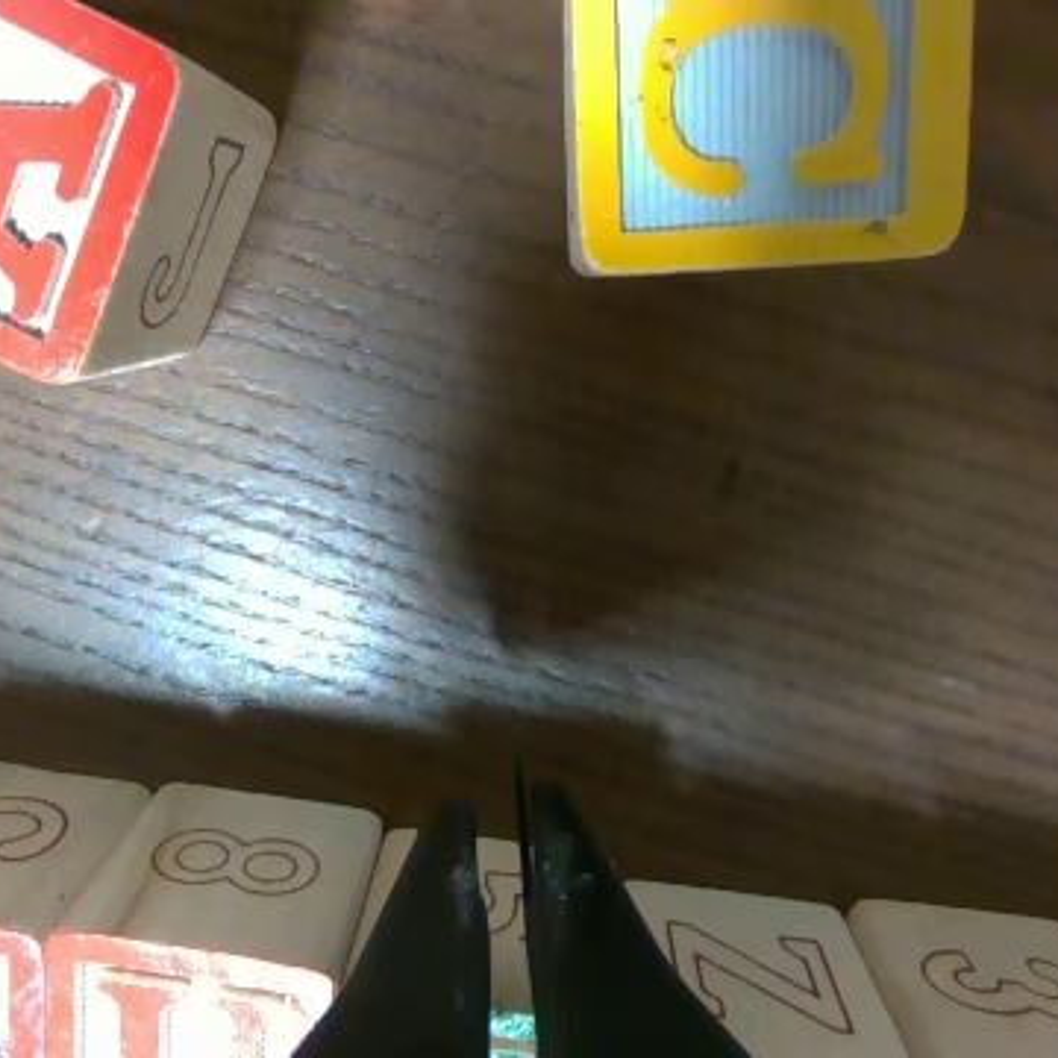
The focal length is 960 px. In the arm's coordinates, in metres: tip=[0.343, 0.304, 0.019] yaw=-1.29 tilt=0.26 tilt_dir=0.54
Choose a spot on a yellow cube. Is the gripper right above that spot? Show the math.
Yellow cube: at (771, 113)
Spot straight below the gripper: (491, 762)
Offset right in the image ~ 0.022 m
Offset up in the image ~ 0.070 m
Image right, in the arm's axes = (cos(yaw), sin(yaw)) = (cos(-1.29), sin(-1.29)) = (0.277, -0.961)
Image up, in the arm's axes = (-sin(yaw), cos(yaw)) = (0.961, 0.277)
Move = offset right * image right + offset up * image up = 0.022 * (0.277, -0.961) + 0.070 * (0.961, 0.277) = (0.073, -0.002) m
Goal = tip + move = (0.343, 0.304) + (0.073, -0.002) = (0.416, 0.302) m
Distance to move = sqrt(0.073**2 + (-0.002)**2) = 0.073 m
Lined up (within 0.02 m)? 0.073 >= 0.02, so no
